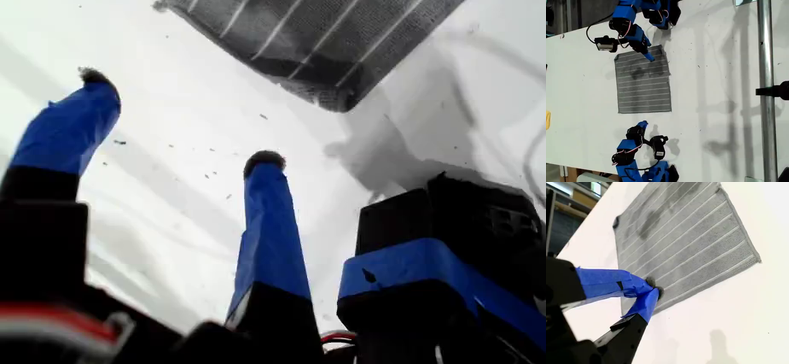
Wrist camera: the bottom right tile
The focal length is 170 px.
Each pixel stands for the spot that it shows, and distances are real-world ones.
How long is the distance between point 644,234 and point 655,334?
214 mm

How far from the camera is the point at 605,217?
566 millimetres

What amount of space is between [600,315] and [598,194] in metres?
2.34

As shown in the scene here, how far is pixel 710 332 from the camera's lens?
23.4 centimetres

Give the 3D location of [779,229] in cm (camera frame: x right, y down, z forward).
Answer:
(13.3, -5.1, 20.6)

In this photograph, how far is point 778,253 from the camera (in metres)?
0.20

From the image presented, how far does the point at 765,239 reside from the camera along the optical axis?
215 mm

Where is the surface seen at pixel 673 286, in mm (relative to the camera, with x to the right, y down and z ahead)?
(11, 23, 294)

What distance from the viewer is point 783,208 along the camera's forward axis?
0.21 m

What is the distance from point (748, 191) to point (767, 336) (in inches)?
7.56

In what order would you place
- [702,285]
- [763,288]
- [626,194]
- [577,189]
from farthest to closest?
[577,189] → [626,194] → [702,285] → [763,288]

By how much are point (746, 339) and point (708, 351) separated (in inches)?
2.12

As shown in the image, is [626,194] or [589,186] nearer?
[626,194]

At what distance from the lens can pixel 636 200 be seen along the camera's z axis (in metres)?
0.45

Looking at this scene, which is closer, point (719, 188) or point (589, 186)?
point (719, 188)

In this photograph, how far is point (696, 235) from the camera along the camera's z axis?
28.7cm

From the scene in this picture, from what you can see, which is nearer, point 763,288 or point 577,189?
point 763,288

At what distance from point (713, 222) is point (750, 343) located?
0.581ft

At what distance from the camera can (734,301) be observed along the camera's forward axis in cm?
22.2

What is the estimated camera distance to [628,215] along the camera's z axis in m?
0.47

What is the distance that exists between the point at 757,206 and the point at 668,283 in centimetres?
17.3

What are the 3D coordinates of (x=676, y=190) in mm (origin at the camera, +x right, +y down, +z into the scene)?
(18, -165, 347)

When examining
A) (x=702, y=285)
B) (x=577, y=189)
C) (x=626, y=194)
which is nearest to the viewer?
(x=702, y=285)
